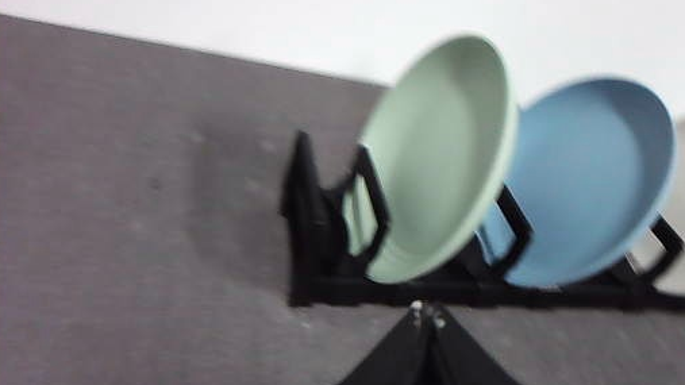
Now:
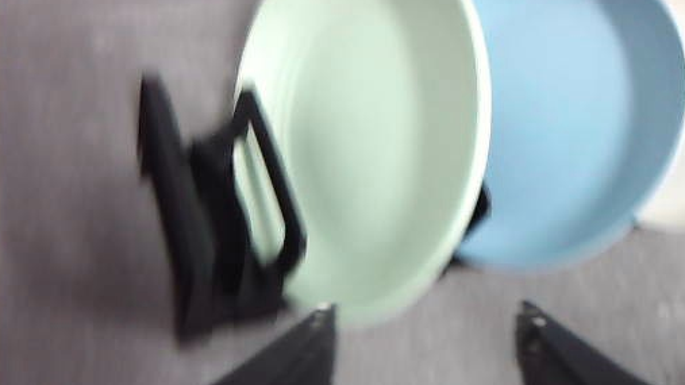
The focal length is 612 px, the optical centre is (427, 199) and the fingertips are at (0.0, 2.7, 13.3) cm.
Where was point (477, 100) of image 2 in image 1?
[504, 127]
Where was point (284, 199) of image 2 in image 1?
[378, 200]
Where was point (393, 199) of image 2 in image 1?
[449, 211]
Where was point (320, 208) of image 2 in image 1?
[402, 222]
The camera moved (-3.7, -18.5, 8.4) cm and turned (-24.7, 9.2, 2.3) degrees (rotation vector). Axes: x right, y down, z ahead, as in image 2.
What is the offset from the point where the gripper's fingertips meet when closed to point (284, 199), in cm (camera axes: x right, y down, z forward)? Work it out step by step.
Match in image 1: (378, 200)
Lens distortion: small
With the camera's turn undone = (378, 200) rotated by (24.7, -9.2, -2.3) degrees = (259, -81)
Disparity in y = -81 − 199 = -280 px
Pixels from centre = -81 − 199 = -280 px
Depth = (focal length × move down − pixels from centre × move ahead) / disparity = (612 × (-18.5) − (-280) × 8.4) / (-280) = (-11322 − (-2352)) / (-280) = -8970 / (-280) = 32.0 cm
Right of the camera = (x − centre x) × depth / focal length = (284 − 427) × 32.0 / 612 = -7.5 cm
Down from the camera = (y − centre y) × depth / focal length = (199 − 199) × 32.0 / 612 = 0.0 cm
Offset = (right, down, depth) − fingertips = (-7.5, 0.0, 32.0) − (0.0, 2.7, 13.3) = (-7.5, -2.7, 18.7) cm
Would closing now pinch that exact spot? no
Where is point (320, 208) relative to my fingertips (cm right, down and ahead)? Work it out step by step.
Match in image 1: (402, 222)
Lens distortion: small
With the camera's turn undone = (402, 222) rotated by (24.7, -9.2, -2.3) degrees = (289, -55)
Disparity in y = -55 − 208 = -263 px
Pixels from centre = -55 − 199 = -254 px
Depth = (focal length × move down − pixels from centre × move ahead) / disparity = (612 × (-18.5) − (-254) × 8.4) / (-263) = (-11322 − (-2133.6)) / (-263) = -9188.4 / (-263) = 34.9 cm
Right of the camera = (x − centre x) × depth / focal length = (320 − 427) × 34.9 / 612 = -6.1 cm
Down from the camera = (y − centre y) × depth / focal length = (208 − 199) × 34.9 / 612 = 0.5 cm
Offset = (right, down, depth) − fingertips = (-6.1, 0.5, 34.9) − (0.0, 2.7, 13.3) = (-6.1, -2.2, 21.6) cm
Would closing now pinch that exact spot? no
